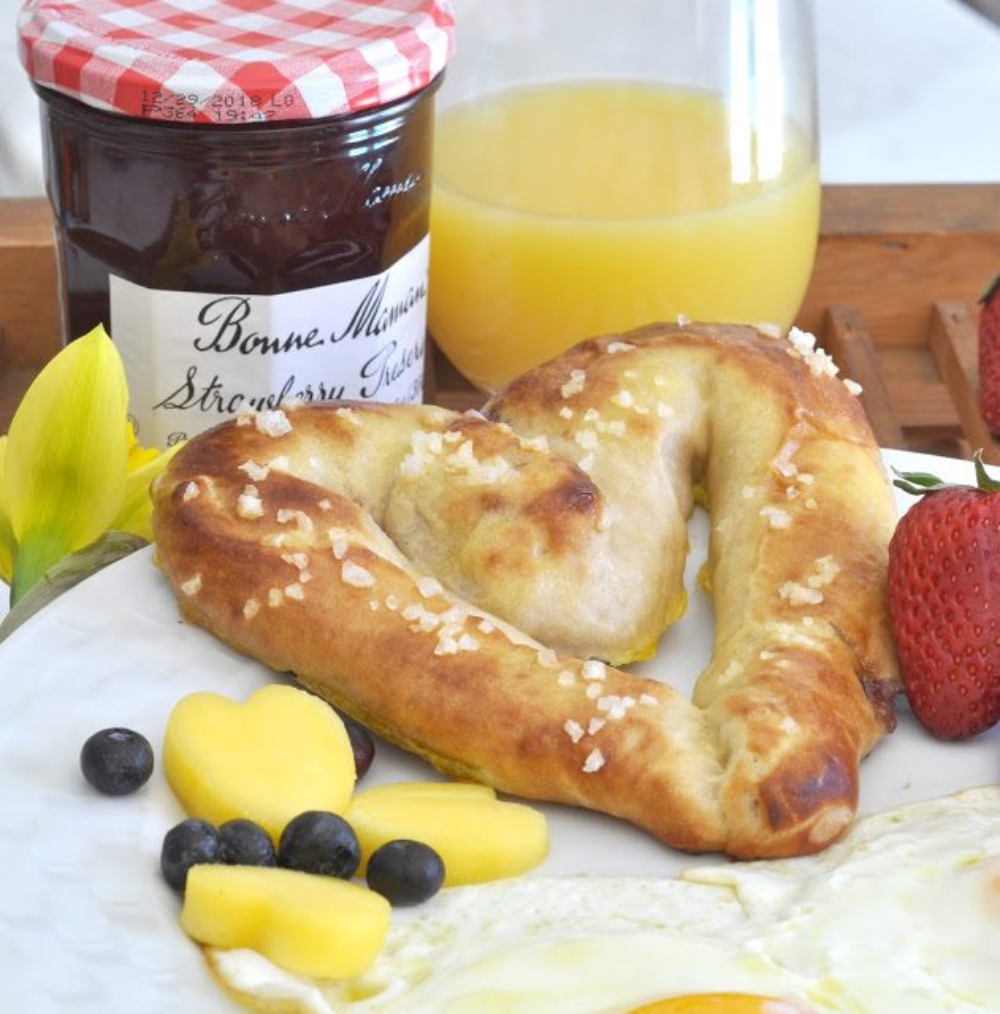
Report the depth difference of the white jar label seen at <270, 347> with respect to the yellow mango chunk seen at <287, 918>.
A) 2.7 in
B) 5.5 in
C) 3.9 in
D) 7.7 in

B) 5.5 in

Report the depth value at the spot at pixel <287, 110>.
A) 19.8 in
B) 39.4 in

A) 19.8 in

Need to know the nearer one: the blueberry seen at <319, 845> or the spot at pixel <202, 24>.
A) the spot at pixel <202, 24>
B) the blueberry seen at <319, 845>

B) the blueberry seen at <319, 845>

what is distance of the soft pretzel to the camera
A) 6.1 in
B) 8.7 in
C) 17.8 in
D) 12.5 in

C) 17.8 in

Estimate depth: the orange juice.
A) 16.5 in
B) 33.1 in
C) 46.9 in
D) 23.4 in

D) 23.4 in

